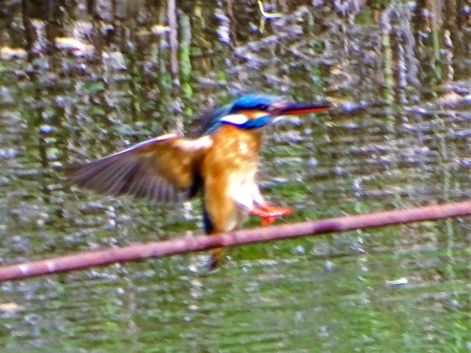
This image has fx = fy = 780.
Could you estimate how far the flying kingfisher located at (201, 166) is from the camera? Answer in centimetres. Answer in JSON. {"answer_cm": 52.6}
